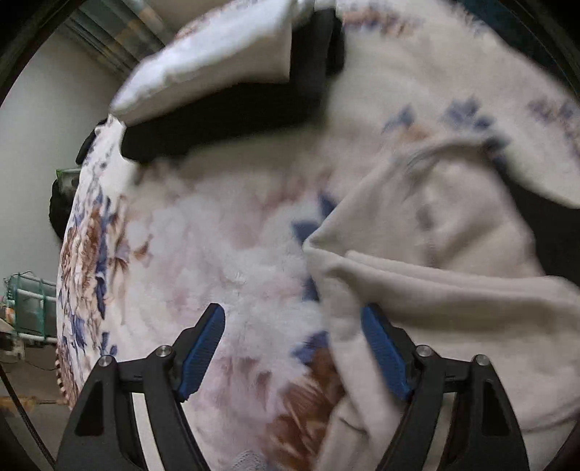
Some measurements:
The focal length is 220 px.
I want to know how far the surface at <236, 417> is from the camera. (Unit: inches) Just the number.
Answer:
5
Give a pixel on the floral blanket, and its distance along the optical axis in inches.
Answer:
<217, 236>, 6 inches
